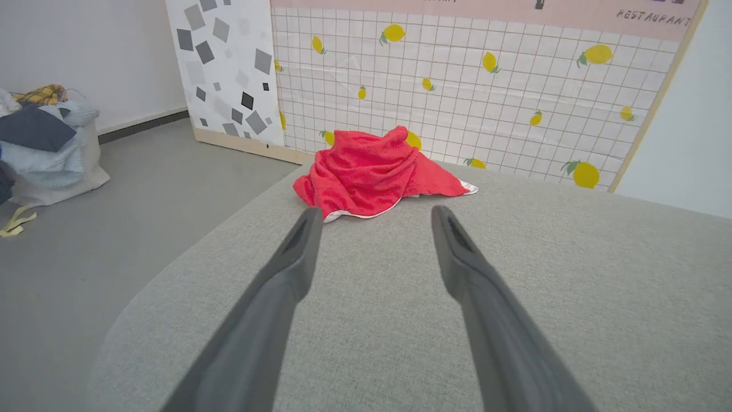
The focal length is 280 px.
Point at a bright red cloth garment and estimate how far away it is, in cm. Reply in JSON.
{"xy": [372, 170], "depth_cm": 36.4}
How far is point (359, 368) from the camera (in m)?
0.210
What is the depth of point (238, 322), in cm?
6.3
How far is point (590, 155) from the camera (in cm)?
85.4
